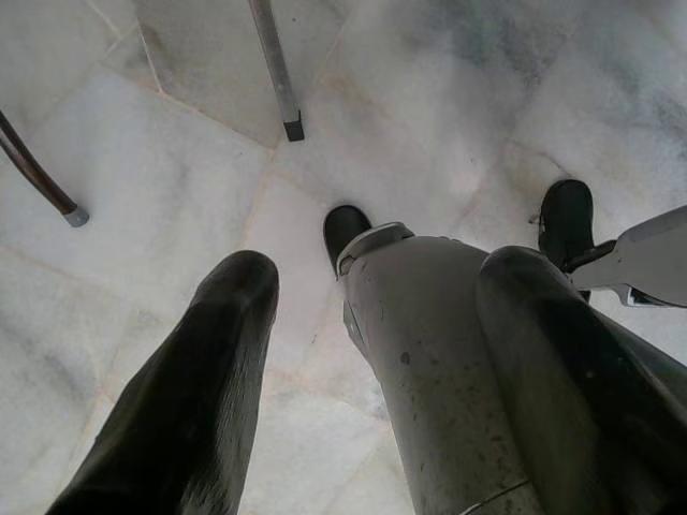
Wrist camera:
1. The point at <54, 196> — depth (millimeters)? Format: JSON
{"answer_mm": 532}
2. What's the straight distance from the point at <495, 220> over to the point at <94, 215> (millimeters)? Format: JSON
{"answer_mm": 552}
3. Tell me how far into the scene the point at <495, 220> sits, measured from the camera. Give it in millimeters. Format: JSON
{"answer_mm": 595}
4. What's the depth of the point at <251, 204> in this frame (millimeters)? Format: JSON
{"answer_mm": 585}
